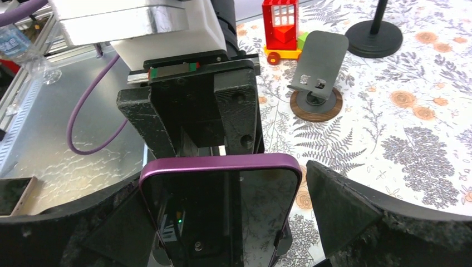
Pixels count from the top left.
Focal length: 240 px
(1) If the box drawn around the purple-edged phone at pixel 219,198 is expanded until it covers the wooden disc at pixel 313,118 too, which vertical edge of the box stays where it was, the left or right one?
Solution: Left
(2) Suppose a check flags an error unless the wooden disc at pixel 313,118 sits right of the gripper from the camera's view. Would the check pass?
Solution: Yes
